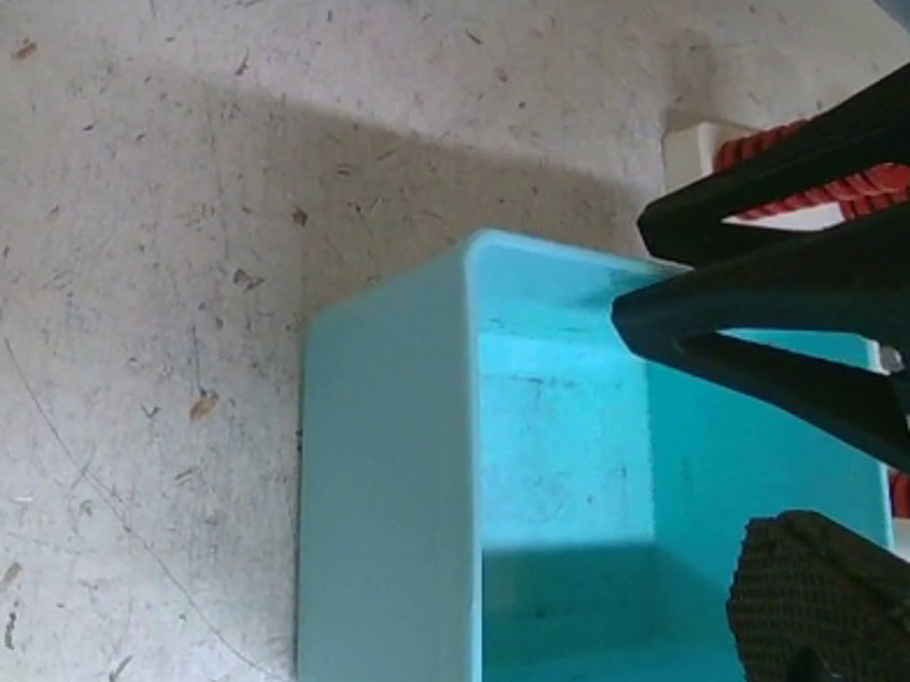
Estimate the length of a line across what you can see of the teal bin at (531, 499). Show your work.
True size ≈ 14.3 cm
Edge pixels: (301, 512), (887, 512)
Size in pixels = 887 − 301 = 586 px
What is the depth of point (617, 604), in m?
0.262
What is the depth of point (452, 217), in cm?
26.7
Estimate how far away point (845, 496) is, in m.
0.226
